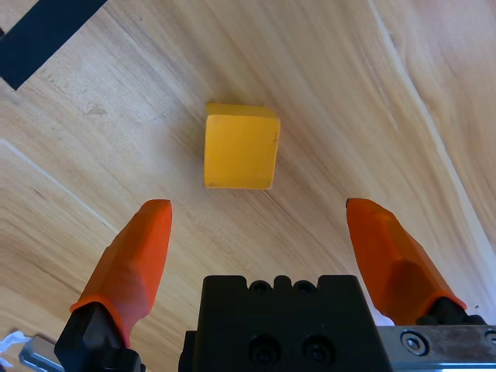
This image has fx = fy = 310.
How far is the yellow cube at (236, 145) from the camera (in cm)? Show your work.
Real size ≈ 3.8 cm
Endpoints: (205, 144), (277, 148)
Size in pixels = √((277 − 205)² + (148 − 144)²) = 72 px
Depth = focal length × real size ÷ size in pixels = 310 × 3.8 ÷ 72 = 16.4 cm
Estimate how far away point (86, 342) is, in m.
0.074
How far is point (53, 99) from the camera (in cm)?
17.2
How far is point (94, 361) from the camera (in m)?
0.076
